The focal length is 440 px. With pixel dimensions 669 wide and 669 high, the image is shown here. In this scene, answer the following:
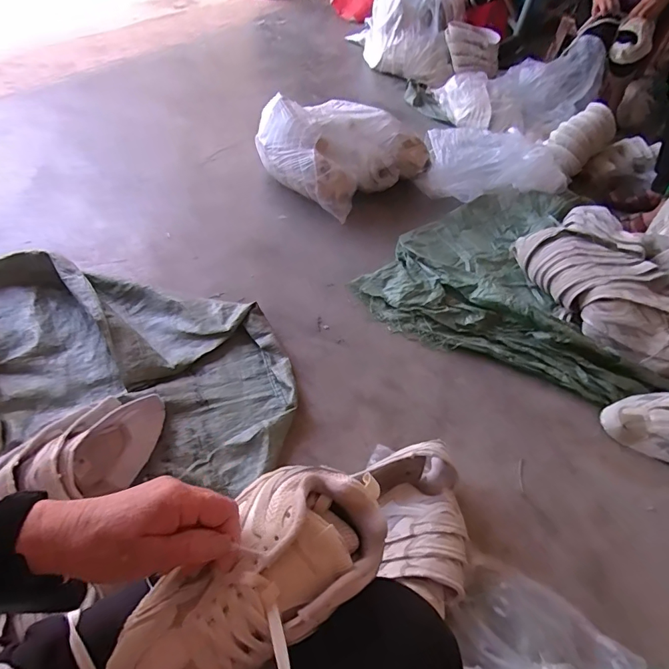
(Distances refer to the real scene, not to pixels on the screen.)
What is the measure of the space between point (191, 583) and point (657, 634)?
0.808 meters

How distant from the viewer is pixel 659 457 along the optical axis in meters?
0.931

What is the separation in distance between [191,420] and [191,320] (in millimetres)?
244

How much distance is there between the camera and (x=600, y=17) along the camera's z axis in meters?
1.747

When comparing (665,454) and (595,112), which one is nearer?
(665,454)

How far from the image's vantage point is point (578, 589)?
2.486 ft

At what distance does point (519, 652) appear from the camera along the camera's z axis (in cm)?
64.3

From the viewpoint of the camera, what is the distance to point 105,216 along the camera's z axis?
1.247 m

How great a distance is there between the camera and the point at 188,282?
1126mm

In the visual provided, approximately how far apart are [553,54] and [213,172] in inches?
68.13

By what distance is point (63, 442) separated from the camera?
0.672 metres

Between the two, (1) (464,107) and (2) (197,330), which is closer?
(2) (197,330)

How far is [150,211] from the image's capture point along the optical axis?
1292 mm

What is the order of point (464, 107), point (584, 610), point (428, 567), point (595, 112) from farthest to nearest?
point (464, 107)
point (595, 112)
point (584, 610)
point (428, 567)

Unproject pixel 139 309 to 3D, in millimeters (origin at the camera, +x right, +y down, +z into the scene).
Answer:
(-461, -59, 1033)

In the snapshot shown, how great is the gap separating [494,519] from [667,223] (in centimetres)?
109.8

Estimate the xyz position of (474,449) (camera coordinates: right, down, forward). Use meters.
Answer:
(0.288, 0.237, 0.901)

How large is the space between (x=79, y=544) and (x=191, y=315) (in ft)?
2.520

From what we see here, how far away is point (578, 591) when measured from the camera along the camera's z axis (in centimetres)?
75.5

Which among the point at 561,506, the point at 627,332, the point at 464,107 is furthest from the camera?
the point at 464,107

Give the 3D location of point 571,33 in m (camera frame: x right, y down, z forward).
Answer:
(1.041, -1.323, 1.927)

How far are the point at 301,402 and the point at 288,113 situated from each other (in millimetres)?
919

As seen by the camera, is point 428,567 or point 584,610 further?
point 584,610
